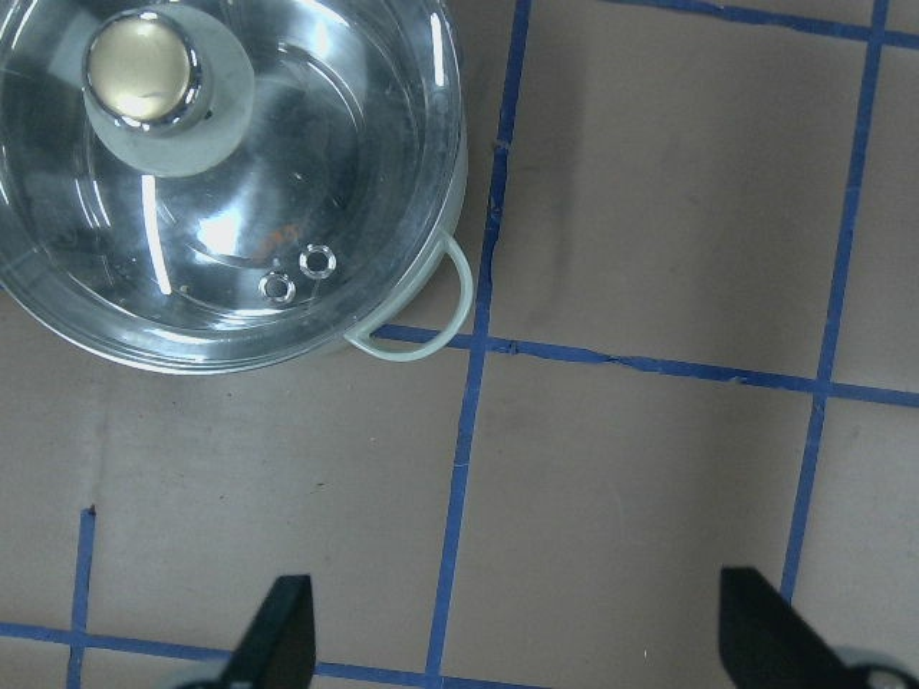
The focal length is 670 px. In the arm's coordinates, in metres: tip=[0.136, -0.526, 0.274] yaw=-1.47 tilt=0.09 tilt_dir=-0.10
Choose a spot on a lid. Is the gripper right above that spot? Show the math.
Lid: at (260, 233)
Spot straight below the gripper: (477, 424)
Error right in the image ≈ -0.125 m
Error up in the image ≈ 0.122 m
Image right, in the arm's axes = (cos(yaw), sin(yaw)) = (cos(-1.47), sin(-1.47)) = (0.101, -0.995)
Image up, in the arm's axes = (-sin(yaw), cos(yaw)) = (0.995, 0.101)
Move = error right × image right + error up × image up = -0.125 × (0.101, -0.995) + 0.122 × (0.995, 0.101) = (0.109, 0.137) m
New position = tip + move = (0.136, -0.526) + (0.109, 0.137) = (0.245, -0.389) m
Length of the move = √(0.109² + 0.137²) = 0.175 m
Lined up (within 0.02 m)? 0.175 ≥ 0.02, so no
